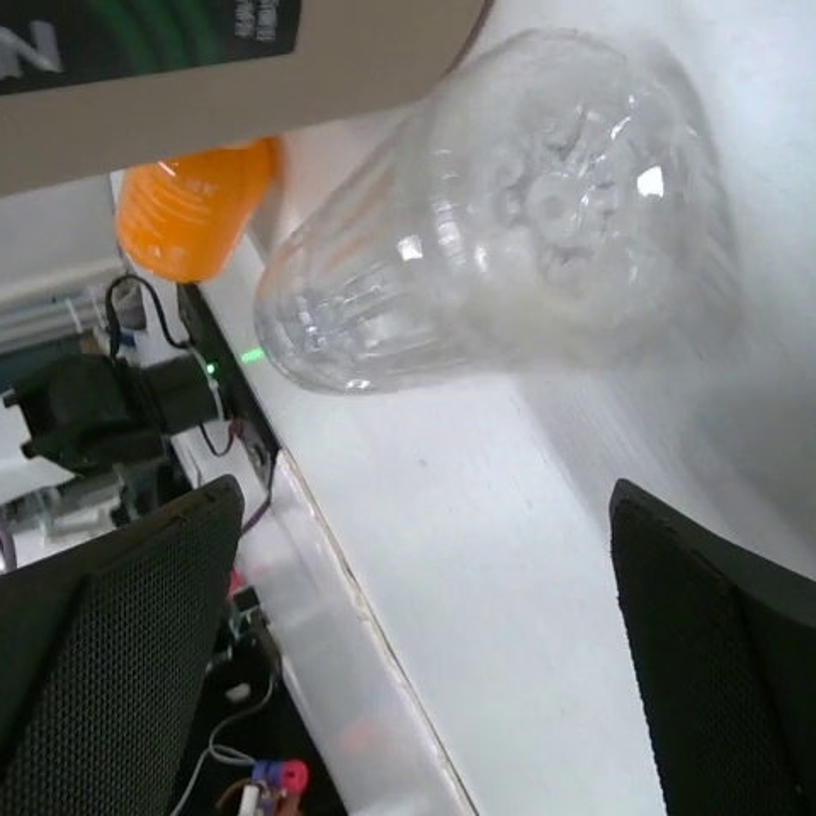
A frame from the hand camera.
Question: If you faced the camera, which of your ears, right or left, would be nearer to the orange bottle at x=186, y=208?
Answer: Right.

Question: To reach the orange bottle at x=186, y=208 from the image centre, should the gripper move away from or towards the image's right edge?
Answer: Away from.

